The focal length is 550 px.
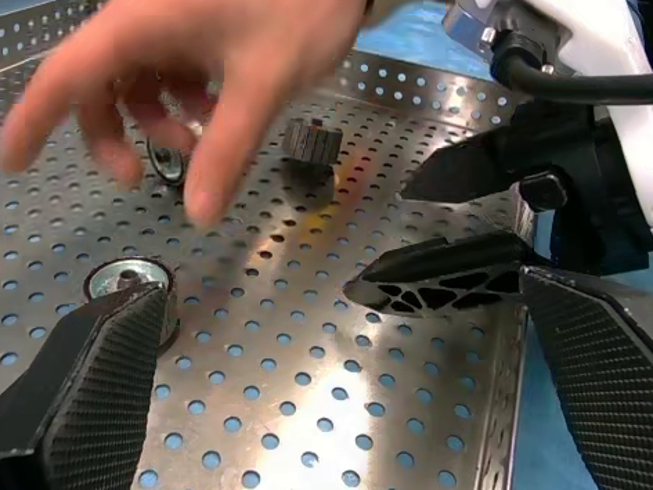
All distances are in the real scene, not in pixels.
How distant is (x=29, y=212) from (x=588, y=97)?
25.5 centimetres

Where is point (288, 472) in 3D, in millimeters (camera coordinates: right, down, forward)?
(-13, 76, 186)

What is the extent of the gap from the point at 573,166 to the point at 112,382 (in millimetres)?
156

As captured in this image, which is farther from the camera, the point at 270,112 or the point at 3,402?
the point at 270,112

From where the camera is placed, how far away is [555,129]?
18.4cm

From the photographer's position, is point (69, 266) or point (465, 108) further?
point (465, 108)

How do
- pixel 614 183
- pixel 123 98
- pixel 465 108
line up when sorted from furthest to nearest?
pixel 465 108, pixel 123 98, pixel 614 183

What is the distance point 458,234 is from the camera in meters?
0.295

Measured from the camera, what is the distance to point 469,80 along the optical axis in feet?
1.228

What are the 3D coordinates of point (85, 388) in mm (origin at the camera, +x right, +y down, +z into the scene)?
(-31, 18, 68)

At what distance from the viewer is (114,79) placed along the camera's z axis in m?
0.199

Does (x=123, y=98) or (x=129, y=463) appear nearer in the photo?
(x=129, y=463)

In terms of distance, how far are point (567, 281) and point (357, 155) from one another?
0.867 feet

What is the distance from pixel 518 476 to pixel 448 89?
267 mm

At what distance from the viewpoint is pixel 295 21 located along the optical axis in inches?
7.40

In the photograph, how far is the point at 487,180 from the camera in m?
0.239

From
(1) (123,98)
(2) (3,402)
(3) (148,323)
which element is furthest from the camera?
(1) (123,98)

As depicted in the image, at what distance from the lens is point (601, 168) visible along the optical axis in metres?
0.173

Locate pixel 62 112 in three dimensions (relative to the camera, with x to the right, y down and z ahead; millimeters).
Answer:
(-98, -49, 195)

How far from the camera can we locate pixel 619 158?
0.552 feet

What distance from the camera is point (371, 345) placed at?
0.230 metres

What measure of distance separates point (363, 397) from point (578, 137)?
4.67 inches

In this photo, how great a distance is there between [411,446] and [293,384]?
1.89 inches
